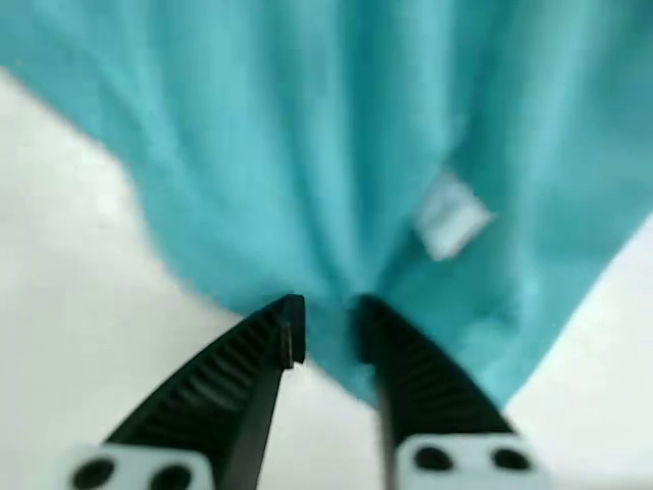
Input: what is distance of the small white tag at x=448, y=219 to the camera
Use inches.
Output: 5.0 inches
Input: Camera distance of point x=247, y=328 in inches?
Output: 4.5 inches
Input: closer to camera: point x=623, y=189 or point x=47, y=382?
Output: Point x=623, y=189
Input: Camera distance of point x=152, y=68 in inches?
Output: 4.6 inches
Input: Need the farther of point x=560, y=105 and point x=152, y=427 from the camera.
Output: Point x=560, y=105
